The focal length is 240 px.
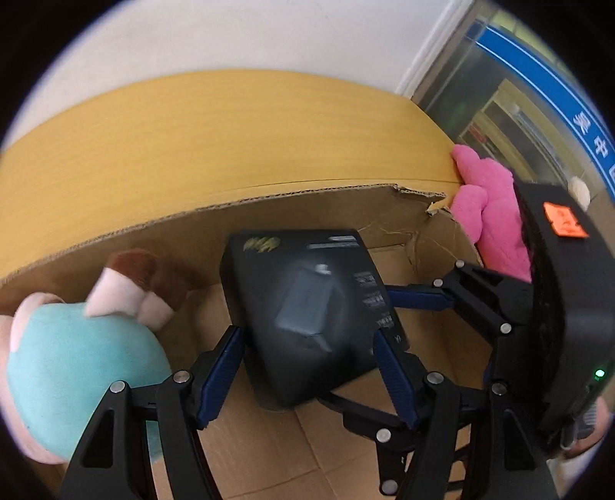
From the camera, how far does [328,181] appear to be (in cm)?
27.4

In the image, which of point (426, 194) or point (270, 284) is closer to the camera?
point (270, 284)

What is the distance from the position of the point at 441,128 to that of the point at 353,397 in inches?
32.26

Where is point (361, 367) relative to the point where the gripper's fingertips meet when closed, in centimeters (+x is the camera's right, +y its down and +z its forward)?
(3.4, 2.9, 0.5)

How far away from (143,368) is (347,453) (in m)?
0.163

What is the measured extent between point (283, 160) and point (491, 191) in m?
0.329

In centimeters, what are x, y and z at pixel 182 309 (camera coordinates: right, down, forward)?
(-9.6, 3.3, 16.2)

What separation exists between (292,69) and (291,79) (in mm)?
62

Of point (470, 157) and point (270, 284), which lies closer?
point (270, 284)

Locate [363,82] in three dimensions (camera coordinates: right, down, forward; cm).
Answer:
(15.5, -51.7, 50.7)

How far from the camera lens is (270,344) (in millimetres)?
126

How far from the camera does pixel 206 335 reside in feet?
0.523

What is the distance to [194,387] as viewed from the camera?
6.7 centimetres

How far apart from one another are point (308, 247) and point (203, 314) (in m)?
0.094

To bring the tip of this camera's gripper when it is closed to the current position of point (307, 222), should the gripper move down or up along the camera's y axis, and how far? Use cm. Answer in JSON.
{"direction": "up", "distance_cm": 6.5}

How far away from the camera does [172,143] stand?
9.33 inches

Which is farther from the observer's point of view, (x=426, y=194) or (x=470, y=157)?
(x=470, y=157)

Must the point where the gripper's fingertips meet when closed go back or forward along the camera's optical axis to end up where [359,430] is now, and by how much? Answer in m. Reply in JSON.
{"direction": "back", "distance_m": 0.026}

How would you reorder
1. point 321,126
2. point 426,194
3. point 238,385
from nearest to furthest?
point 238,385, point 426,194, point 321,126

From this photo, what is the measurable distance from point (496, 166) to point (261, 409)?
50.7 cm

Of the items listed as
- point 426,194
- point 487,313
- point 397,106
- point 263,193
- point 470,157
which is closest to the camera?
point 487,313

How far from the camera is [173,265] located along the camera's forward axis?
0.139 m

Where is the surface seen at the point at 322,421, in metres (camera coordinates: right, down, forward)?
(0.011, 0.119, 0.153)

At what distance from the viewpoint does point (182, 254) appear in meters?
0.136

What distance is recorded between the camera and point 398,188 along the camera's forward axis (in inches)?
6.71

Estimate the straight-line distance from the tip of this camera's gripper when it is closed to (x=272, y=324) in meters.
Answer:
0.020

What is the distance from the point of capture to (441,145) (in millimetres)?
466
